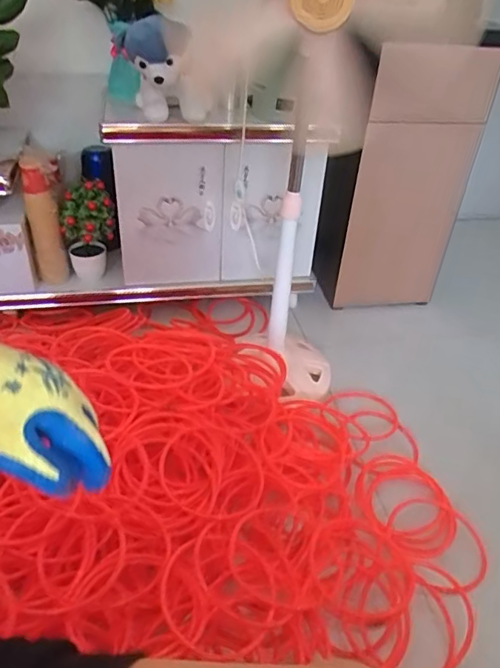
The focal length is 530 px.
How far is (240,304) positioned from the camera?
1443 mm

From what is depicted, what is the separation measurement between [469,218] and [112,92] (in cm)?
156.7

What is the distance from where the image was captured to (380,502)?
100.4cm

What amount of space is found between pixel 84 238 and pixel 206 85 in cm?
45.9

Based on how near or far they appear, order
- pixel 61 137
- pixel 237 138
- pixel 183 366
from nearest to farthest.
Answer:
pixel 183 366 → pixel 237 138 → pixel 61 137

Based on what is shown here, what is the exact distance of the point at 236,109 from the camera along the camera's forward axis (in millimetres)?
1208

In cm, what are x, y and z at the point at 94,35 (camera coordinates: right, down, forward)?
(-35.2, -67.4, 118.9)

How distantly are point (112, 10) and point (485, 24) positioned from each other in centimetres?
79.4

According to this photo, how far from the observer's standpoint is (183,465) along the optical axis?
2.936 feet

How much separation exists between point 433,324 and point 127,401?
92.5cm

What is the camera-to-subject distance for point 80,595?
0.719m

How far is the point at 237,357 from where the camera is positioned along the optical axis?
1.193 meters

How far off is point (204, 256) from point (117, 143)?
1.097 ft

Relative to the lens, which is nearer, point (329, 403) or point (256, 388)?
point (256, 388)

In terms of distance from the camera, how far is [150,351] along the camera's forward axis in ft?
3.579

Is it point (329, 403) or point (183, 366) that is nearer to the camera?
point (183, 366)

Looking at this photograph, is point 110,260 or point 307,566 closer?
point 307,566

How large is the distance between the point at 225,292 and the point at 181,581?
0.806 metres

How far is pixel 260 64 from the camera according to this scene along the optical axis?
102.2 centimetres

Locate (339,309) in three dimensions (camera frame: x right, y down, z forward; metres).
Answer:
(0.258, -0.071, 1.510)

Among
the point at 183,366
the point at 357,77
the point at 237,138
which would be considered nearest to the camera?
the point at 357,77

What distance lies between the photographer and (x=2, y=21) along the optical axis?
1.101 metres

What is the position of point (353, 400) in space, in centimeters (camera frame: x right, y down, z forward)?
(23.7, 15.2, 120.8)
